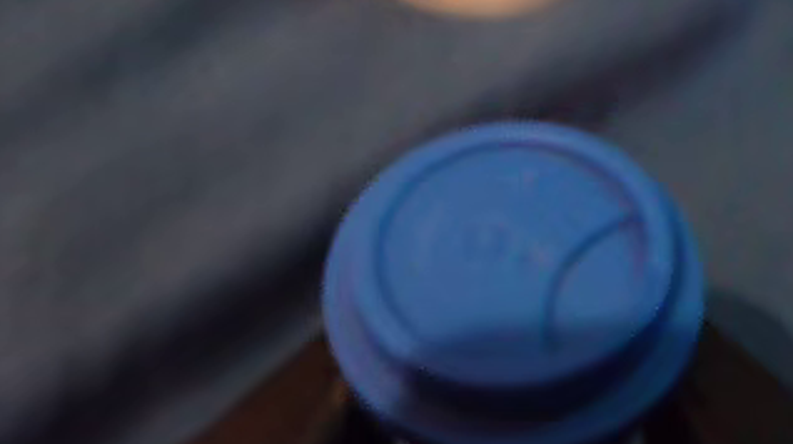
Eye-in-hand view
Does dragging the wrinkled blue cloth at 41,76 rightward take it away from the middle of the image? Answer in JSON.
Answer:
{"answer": "no"}
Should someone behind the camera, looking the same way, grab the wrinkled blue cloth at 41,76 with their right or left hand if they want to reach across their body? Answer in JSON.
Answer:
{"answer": "right"}
